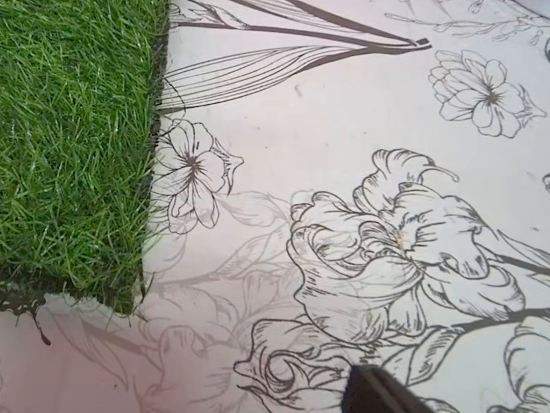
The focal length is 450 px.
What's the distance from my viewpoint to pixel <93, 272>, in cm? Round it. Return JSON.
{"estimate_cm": 16}

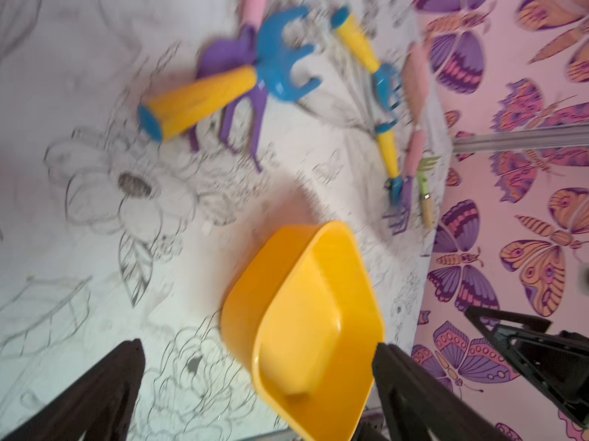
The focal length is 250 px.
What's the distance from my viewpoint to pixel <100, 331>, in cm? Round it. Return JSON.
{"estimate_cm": 15}

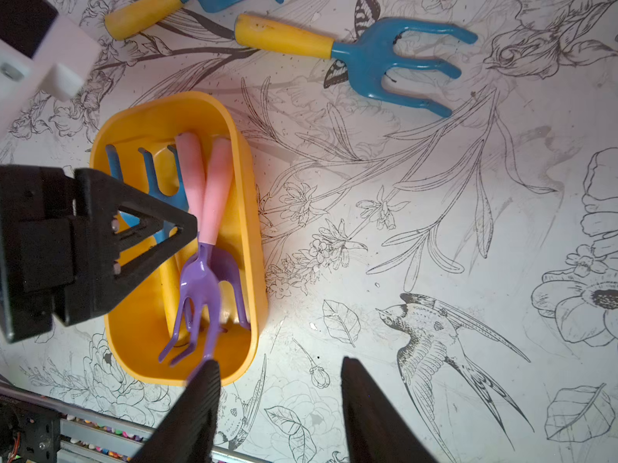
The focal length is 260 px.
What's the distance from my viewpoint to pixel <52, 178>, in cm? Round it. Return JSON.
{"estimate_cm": 10}

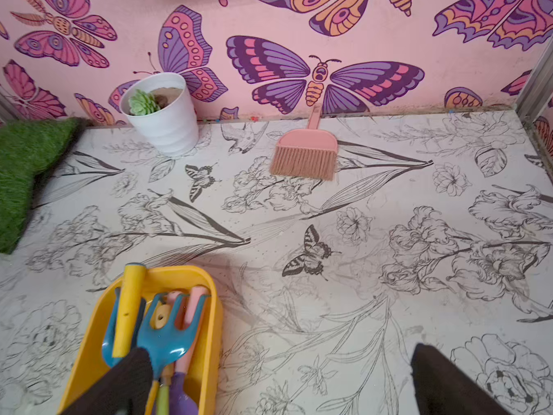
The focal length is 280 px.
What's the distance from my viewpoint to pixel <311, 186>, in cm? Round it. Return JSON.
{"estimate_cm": 49}

